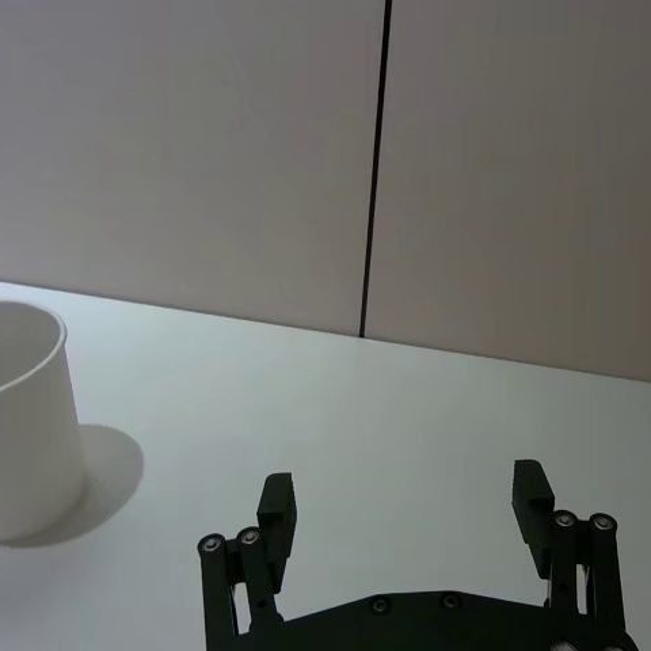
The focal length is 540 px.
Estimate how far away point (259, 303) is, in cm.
50.4
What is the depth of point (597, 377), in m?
0.48
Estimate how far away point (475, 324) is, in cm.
48.6
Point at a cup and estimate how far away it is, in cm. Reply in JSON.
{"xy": [10, 425], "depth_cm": 27.9}
